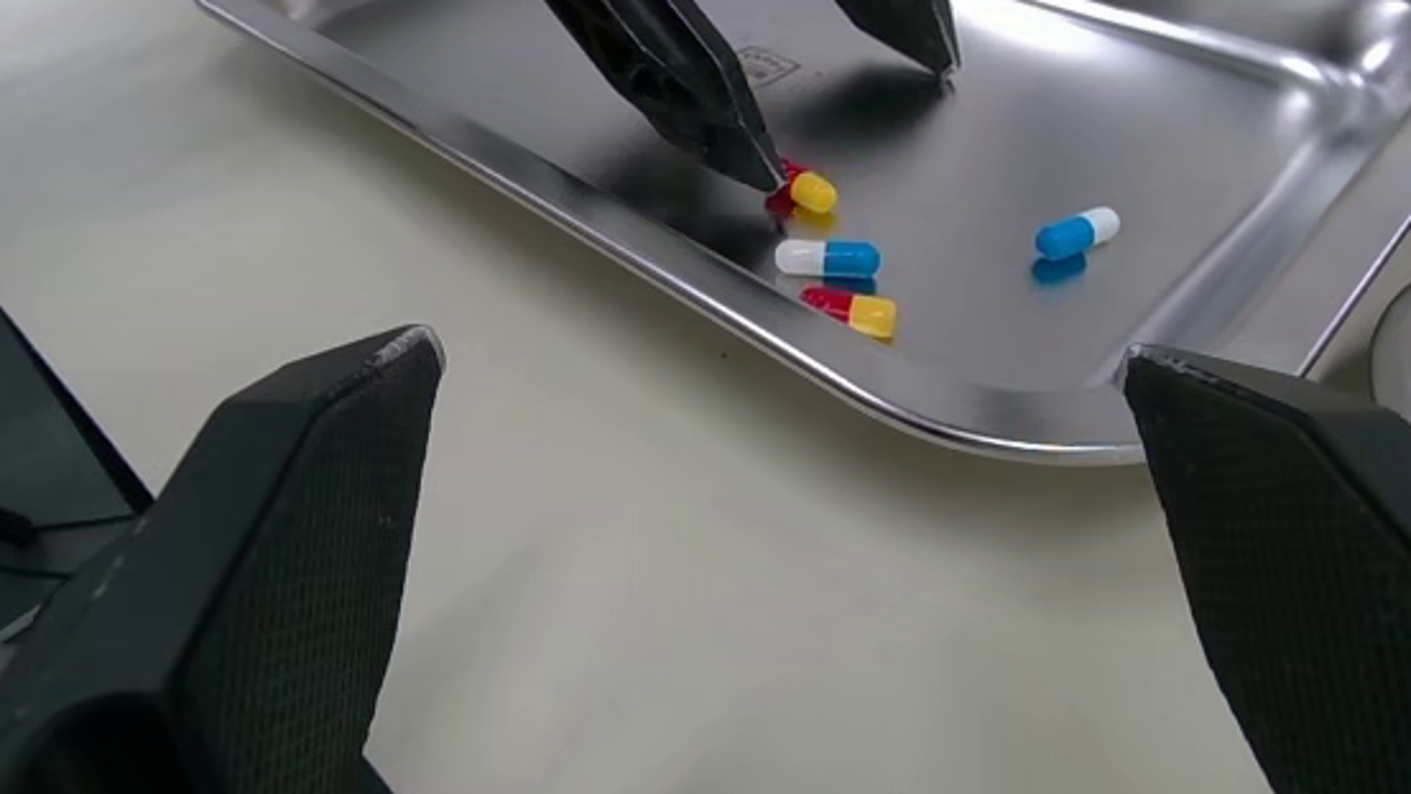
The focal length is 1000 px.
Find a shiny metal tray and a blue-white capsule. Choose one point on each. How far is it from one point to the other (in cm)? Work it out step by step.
Shiny metal tray: at (1259, 98), depth: about 25.2 cm
Blue-white capsule: at (827, 259), depth: about 20.1 cm
Gap in the image plane: about 12.4 cm
Depth gap = 25.2 - 20.1 = 5.1 cm
Total distance = sqrt(gap in the image plane^2 + depth gap^2) = sqrt(12.4^2 + 5.1^2) = 13.4 cm
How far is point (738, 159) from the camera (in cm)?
21.3
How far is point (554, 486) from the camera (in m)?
0.17
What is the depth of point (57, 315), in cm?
21.3
